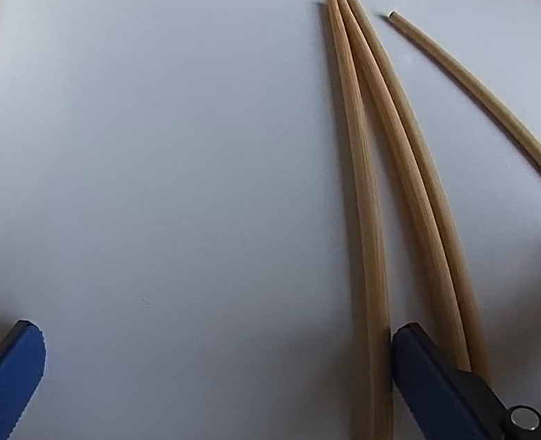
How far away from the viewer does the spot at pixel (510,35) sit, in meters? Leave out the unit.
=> 0.187
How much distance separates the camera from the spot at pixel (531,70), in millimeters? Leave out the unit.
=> 178
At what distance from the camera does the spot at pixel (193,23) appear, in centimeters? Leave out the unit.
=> 16.0
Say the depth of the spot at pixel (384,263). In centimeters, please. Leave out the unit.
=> 12.8
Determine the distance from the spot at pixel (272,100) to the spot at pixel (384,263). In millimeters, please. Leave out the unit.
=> 68
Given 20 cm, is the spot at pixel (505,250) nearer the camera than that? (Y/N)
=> Y
